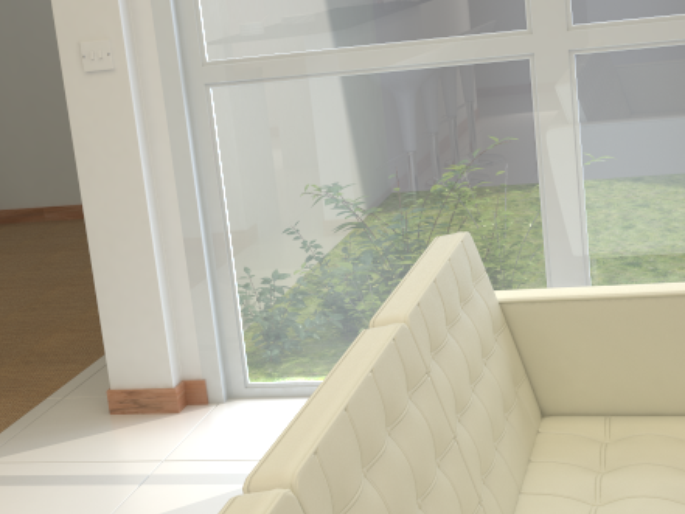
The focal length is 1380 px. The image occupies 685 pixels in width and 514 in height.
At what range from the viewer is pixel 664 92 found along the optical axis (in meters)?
4.60

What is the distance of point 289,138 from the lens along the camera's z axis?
495cm

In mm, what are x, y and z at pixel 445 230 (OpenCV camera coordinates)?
(362, -93, 4888)

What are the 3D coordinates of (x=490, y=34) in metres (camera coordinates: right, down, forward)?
(0.50, -0.75, 4.69)

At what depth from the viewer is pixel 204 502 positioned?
13.9ft

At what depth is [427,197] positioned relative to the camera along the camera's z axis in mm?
4877

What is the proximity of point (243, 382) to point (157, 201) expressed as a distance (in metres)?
0.76

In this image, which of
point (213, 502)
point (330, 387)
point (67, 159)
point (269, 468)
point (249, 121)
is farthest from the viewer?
point (67, 159)

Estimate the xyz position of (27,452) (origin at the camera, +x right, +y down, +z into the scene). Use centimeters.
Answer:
(-112, 70, 487)

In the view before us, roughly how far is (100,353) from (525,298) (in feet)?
10.5

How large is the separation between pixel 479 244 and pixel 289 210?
700mm

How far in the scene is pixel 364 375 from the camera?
2.24 m

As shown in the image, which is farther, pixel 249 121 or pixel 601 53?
pixel 249 121

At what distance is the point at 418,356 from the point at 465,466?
0.76 ft

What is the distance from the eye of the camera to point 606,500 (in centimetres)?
287

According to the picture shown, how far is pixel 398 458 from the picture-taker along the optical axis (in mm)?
2251

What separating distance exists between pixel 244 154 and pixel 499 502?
8.25 ft

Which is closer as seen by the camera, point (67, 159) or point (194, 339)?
point (194, 339)

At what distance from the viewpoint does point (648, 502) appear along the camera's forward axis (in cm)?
281

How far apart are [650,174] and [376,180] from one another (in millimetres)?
944

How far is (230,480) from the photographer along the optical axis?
14.4 ft

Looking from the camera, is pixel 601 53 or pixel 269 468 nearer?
pixel 269 468

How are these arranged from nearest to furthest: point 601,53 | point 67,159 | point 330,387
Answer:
point 330,387, point 601,53, point 67,159
